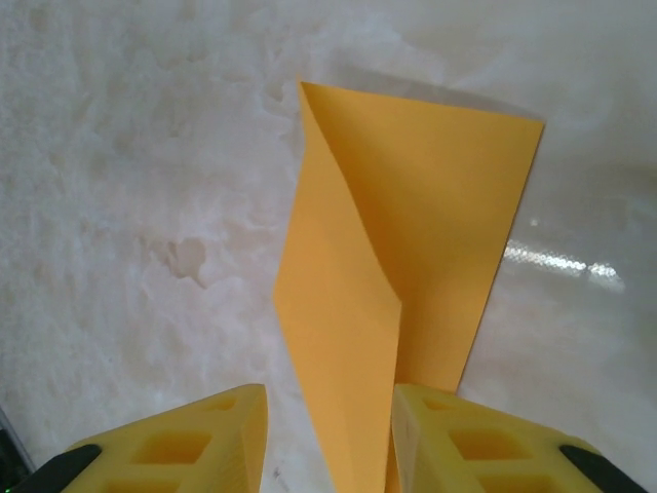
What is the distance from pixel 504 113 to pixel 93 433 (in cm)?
36.1

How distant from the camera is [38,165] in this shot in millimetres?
384

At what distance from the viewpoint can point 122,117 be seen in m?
0.283

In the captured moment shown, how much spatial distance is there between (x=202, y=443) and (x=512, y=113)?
5.02 inches

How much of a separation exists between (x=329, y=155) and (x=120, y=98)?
0.664ft

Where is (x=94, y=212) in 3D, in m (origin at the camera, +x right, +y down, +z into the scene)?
(-0.182, -0.030, 0.312)

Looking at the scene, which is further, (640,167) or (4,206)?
(4,206)

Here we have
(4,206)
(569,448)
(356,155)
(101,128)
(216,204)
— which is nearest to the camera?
(569,448)

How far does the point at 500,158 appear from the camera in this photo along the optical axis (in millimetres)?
131

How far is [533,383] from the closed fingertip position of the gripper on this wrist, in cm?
7.3

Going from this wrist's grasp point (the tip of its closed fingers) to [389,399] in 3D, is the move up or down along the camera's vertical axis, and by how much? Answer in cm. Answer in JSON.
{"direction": "down", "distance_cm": 2.1}

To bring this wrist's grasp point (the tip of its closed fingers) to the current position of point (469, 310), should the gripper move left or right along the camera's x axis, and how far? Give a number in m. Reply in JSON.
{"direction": "right", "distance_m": 0.048}

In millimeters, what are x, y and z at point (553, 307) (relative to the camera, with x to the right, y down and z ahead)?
(69, 17, 123)

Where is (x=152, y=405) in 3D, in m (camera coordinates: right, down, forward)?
(-0.116, 0.101, 0.263)

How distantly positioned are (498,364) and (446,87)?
0.318 feet

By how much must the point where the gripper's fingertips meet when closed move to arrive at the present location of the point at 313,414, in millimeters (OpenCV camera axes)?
(-7, 38, 86)

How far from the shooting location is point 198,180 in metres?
0.230

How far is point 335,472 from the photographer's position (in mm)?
172

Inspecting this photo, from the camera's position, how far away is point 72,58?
1.102 feet

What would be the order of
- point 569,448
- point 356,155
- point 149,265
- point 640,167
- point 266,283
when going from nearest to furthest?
point 569,448 → point 640,167 → point 356,155 → point 266,283 → point 149,265

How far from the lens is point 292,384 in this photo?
0.188m

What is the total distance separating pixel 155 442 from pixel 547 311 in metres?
0.113

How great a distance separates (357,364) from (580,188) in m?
0.100

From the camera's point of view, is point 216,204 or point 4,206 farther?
point 4,206

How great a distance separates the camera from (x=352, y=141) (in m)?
0.162

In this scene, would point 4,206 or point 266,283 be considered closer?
point 266,283

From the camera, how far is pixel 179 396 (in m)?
0.244
